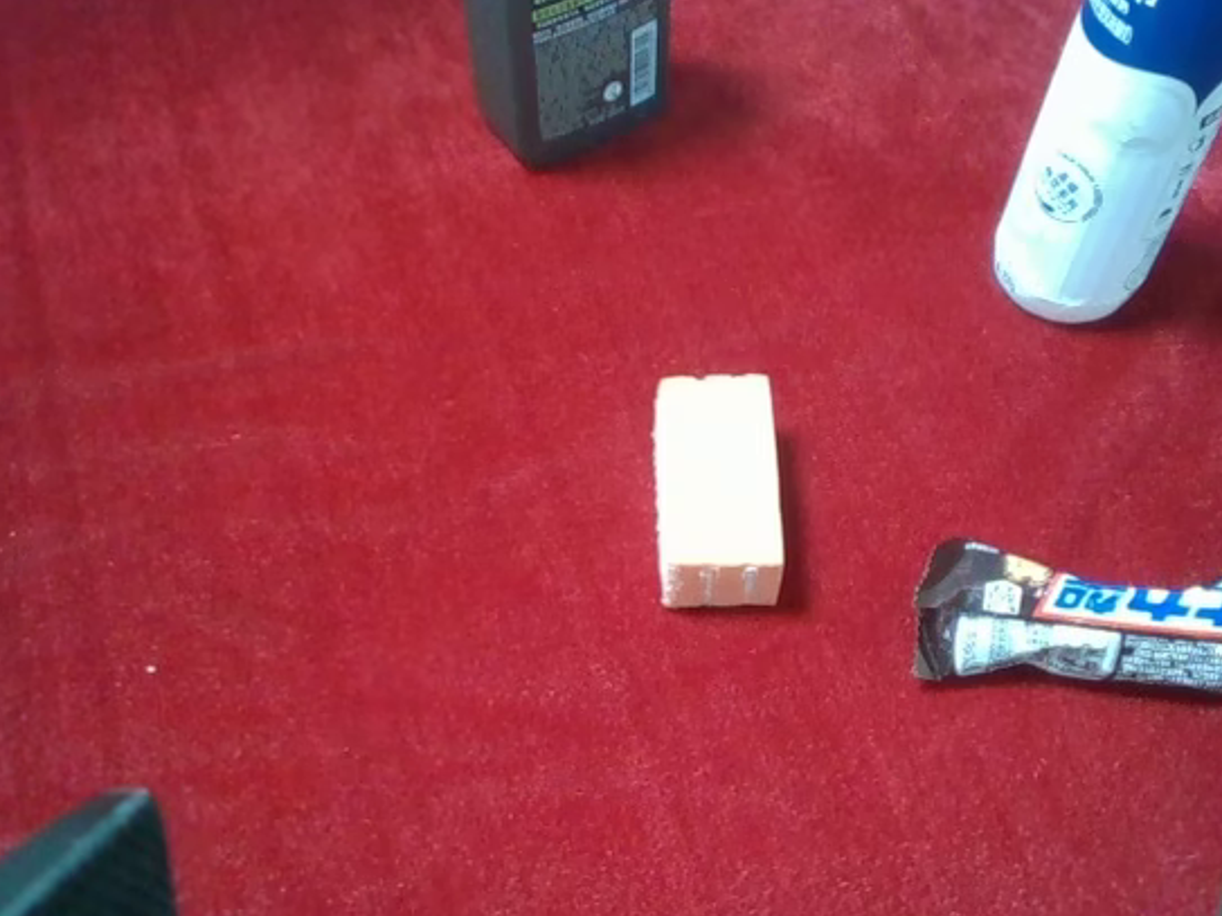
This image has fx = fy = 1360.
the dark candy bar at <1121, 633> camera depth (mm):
375
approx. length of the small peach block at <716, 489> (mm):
70
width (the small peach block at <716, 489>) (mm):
35
